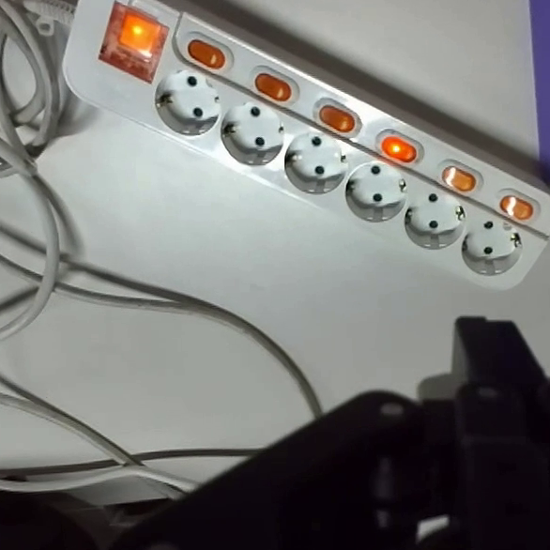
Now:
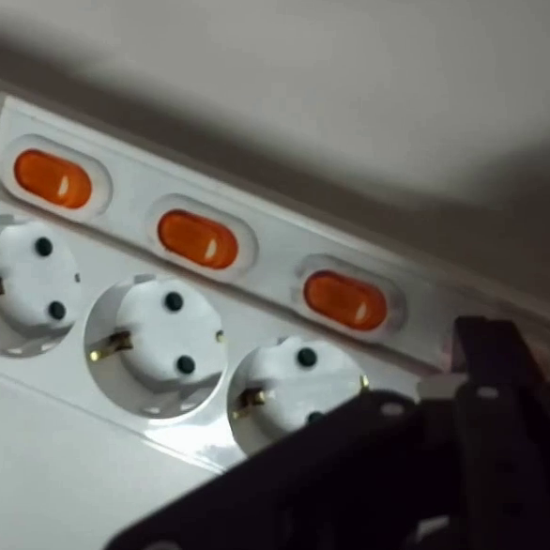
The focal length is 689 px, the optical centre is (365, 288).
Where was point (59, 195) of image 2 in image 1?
[211, 63]
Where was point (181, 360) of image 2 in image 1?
[258, 139]
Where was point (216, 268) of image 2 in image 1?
[280, 101]
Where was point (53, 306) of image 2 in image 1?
[196, 110]
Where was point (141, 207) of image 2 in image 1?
[247, 70]
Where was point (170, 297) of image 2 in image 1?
[253, 109]
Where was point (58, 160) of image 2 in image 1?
[209, 45]
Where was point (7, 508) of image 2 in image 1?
[158, 206]
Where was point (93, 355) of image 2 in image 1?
[222, 136]
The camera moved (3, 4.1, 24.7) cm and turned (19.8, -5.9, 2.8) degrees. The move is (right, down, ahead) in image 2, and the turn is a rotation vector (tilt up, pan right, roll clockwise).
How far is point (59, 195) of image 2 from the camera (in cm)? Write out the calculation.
Same point in image 1: (211, 63)
Lens distortion: small
Corrected for the turn = (211, 63) rotated by (-19.8, 5.9, -2.8) degrees = (286, 316)
Shift in x = 286 - 59 = 227 px
Pixels from centre = 286 - 365 = -79 px
Depth = (focal length * move right - pixels from centre * move ahead) / shift = (689 * 3 - (-79) * 24.7) / 227 = (2067 - (-1951.3)) / 227 = 4018.3 / 227 = 17.7 cm
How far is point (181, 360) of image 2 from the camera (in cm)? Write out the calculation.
Same point in image 1: (258, 139)
Lens distortion: small
Corrected for the turn = (258, 139) rotated by (-19.8, 5.9, -2.8) degrees = (330, 384)
Shift in x = 330 - 181 = 149 px
Pixels from centre = 330 - 365 = -35 px
Depth = (focal length * move right - pixels from centre * move ahead) / shift = (689 * 3 - (-35) * 24.7) / 149 = (2067 - (-864.5)) / 149 = 2931.5 / 149 = 19.7 cm
